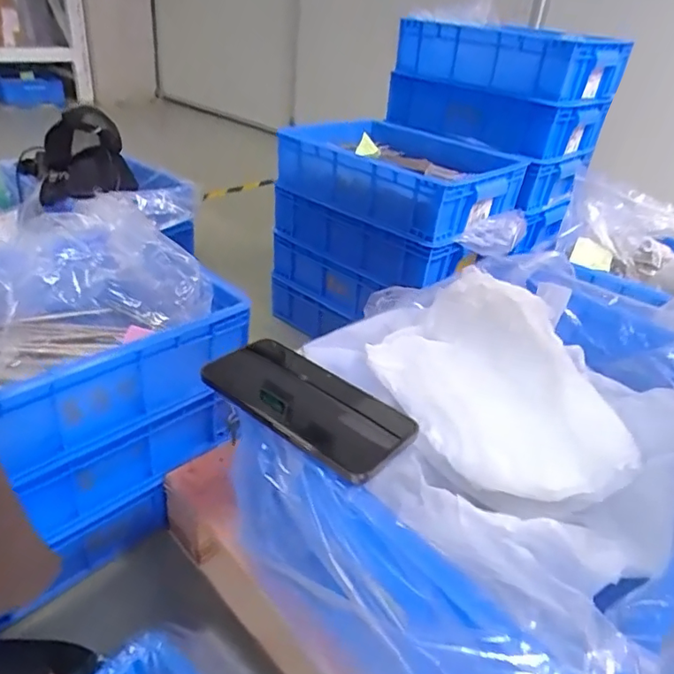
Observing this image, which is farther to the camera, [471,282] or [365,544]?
[471,282]

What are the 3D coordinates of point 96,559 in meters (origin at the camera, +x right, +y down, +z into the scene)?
(-0.304, 0.282, 0.679)

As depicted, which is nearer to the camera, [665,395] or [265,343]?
[265,343]

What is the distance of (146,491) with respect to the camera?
0.690 m

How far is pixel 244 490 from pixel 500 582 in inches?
7.93

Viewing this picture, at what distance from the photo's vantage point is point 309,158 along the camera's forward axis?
3.431 feet

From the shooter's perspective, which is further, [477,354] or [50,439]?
[50,439]

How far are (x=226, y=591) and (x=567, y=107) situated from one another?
93.5cm

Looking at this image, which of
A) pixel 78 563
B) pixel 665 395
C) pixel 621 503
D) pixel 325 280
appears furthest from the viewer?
pixel 325 280

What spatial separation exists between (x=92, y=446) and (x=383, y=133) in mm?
949

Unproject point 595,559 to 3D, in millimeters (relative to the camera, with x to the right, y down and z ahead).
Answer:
(158, 136, 327)

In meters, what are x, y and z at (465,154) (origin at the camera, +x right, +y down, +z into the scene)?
(0.265, -0.376, 1.104)

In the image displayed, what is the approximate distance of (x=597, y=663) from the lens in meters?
0.249

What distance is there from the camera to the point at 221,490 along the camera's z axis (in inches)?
25.58

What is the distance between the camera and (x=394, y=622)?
1.035 ft

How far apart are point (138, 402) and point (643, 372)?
551 mm

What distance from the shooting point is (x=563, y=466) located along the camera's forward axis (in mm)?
413

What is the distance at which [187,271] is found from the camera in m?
0.708

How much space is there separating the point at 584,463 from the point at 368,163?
0.678 metres

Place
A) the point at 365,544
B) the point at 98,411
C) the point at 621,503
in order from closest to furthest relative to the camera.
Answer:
the point at 365,544 < the point at 621,503 < the point at 98,411

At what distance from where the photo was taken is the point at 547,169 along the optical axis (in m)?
0.996

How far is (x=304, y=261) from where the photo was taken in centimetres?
113.4

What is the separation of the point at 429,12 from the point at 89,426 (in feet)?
3.581
